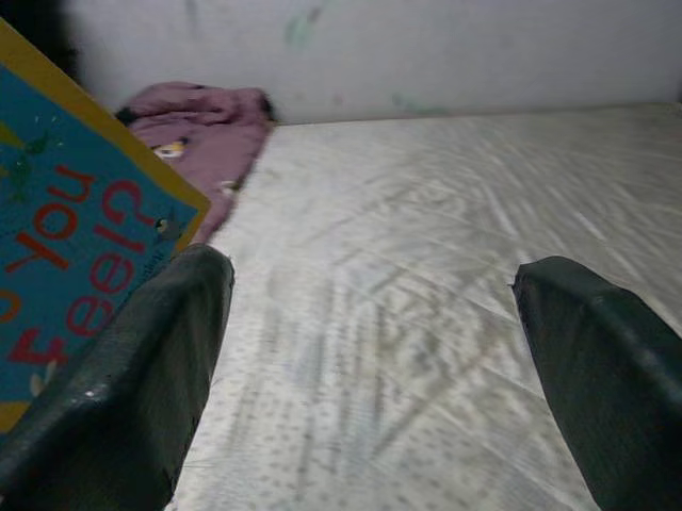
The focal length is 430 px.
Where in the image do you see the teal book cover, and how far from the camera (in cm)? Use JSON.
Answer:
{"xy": [74, 238], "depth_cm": 22.2}

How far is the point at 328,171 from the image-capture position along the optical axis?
1072 mm

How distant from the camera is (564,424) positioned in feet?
0.279

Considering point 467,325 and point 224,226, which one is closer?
point 467,325

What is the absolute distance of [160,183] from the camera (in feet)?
0.848

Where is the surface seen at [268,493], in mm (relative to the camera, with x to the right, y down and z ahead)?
(-72, 245, 435)

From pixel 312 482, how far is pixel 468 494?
15.4cm

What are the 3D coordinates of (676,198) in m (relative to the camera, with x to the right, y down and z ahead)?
(0.667, -0.104, 0.856)

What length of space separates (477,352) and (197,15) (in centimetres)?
123.0

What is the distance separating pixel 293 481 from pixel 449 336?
273 mm

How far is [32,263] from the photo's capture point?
0.683ft

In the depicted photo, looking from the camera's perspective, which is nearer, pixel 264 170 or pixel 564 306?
pixel 564 306

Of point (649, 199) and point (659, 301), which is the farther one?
point (649, 199)

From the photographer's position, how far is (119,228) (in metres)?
0.242

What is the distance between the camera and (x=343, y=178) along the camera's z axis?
1036 millimetres

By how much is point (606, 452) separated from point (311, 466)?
434 millimetres

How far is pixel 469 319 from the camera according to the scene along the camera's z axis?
0.614m

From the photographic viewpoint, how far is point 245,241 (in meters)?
0.830
